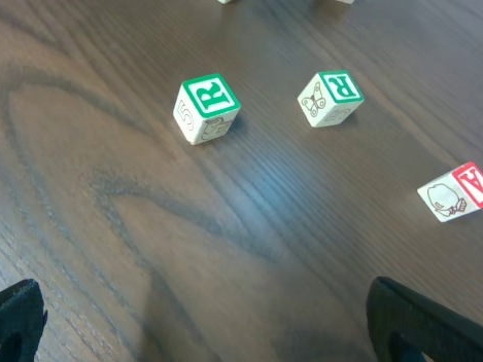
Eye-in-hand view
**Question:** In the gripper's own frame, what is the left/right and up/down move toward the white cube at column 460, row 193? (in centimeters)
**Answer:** In the tool frame, pointing the fingers straight at the white cube at column 460, row 193 calls for a shift of 18.1 cm right and 3.1 cm down.

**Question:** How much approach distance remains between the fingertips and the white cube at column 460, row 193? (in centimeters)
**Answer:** The approach-axis offset between the TCP and the white cube at column 460, row 193 is 13.6 cm.

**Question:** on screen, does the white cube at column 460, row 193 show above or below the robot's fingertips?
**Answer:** The white cube at column 460, row 193 appears above the robot's fingertips in the picture.

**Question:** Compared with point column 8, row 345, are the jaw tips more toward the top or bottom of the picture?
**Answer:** The jaw tips are closer to the top edge than point column 8, row 345.

